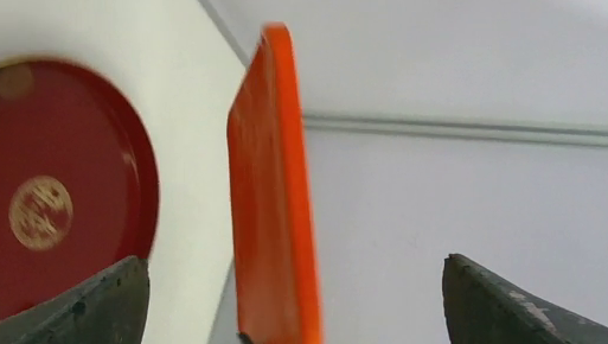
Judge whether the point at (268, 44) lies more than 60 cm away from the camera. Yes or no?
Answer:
No.
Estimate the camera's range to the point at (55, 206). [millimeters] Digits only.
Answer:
513
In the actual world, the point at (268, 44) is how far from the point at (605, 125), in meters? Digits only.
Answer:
0.752
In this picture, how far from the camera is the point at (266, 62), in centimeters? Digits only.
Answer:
25.8
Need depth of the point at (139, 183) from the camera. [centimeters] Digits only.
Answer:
62.1
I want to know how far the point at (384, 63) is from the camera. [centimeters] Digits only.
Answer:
80.6
